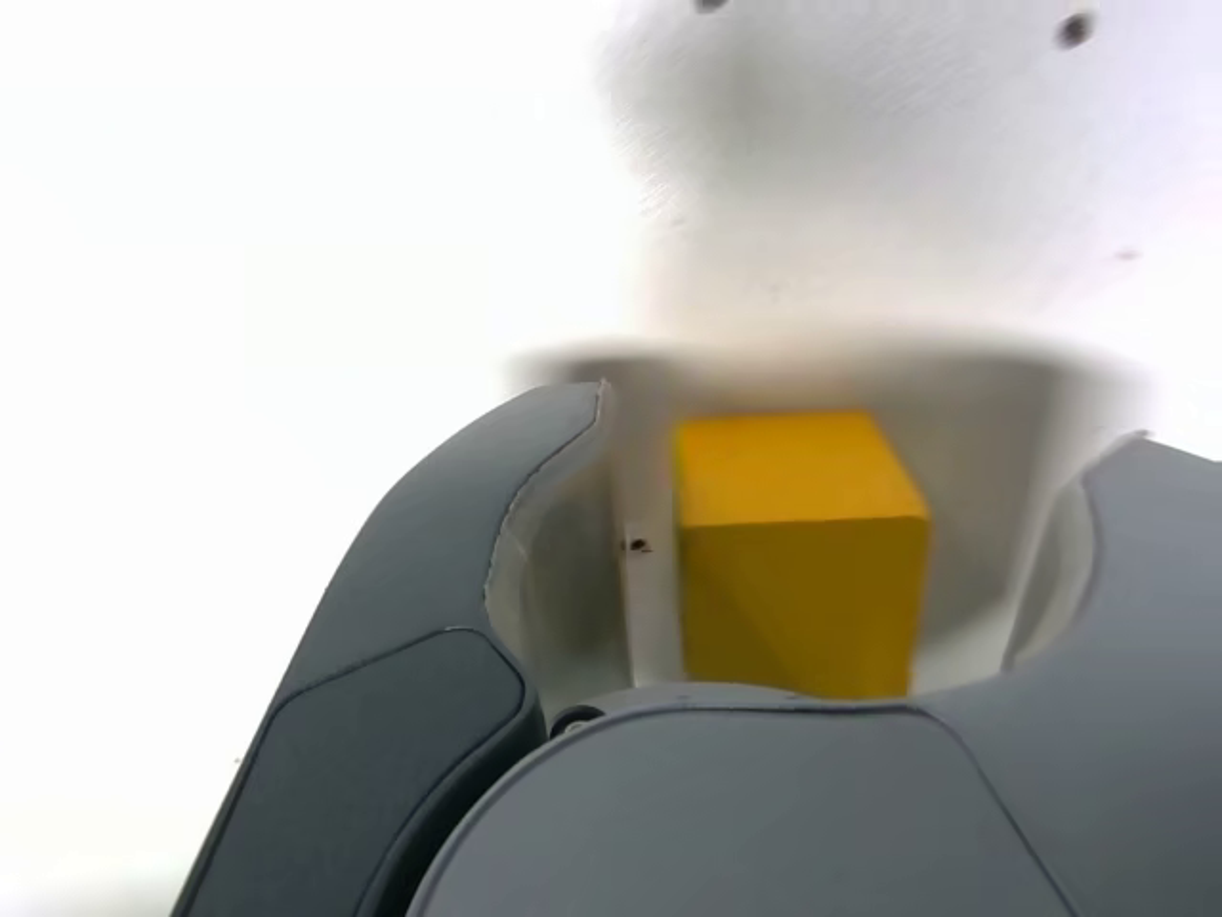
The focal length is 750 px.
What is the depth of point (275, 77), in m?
0.128
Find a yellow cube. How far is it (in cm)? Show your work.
Position in the image: (804, 516)
Opposite edges: (680, 555), (925, 555)
Apparent size = 925 - 680 = 245 px
Actual size ≈ 3.7 cm
Distance from the camera = focal length * actual size / apparent size = 750 * 3.7 / 245 = 11.3 cm
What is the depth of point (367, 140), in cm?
13.2
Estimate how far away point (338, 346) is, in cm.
15.1
